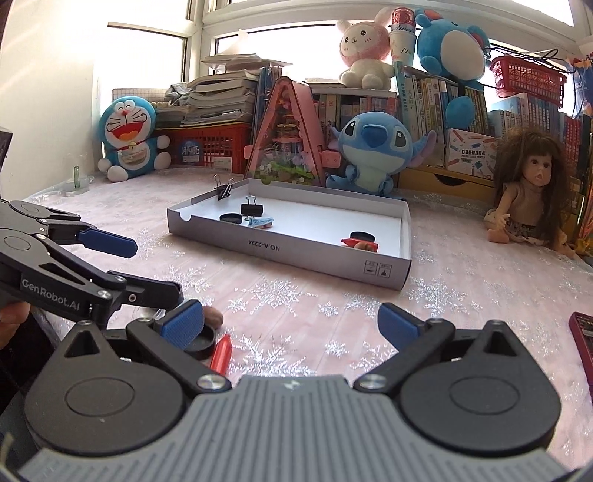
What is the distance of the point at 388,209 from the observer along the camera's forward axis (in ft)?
1.50

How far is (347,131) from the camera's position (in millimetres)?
513

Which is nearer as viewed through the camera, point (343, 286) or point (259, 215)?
point (343, 286)

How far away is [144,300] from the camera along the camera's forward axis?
0.510ft

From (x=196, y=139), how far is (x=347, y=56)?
1.615 feet

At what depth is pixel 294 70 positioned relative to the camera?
0.70 metres

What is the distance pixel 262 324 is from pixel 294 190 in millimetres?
338

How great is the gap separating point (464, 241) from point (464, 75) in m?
0.45

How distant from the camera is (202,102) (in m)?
0.67

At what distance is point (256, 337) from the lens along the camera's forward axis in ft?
0.64

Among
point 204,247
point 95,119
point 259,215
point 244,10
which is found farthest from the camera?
point 244,10

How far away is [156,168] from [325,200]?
53.3cm

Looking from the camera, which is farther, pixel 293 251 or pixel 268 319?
pixel 293 251

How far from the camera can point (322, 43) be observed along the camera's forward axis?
28.38 inches

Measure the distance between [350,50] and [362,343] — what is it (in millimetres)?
729

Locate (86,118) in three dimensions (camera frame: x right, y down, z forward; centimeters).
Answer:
(-57.7, -32.6, 55.8)

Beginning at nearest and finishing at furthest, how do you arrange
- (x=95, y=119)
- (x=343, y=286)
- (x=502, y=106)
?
(x=343, y=286) → (x=502, y=106) → (x=95, y=119)

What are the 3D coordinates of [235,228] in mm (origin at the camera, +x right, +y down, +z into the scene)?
(-64, -8, 304)

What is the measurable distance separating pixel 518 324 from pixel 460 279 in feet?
0.32

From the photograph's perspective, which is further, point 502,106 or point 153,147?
point 153,147

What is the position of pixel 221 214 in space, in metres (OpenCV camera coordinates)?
(-0.114, -0.034, 0.426)

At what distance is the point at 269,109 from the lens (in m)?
0.53

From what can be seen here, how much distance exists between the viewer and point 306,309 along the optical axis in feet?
0.76
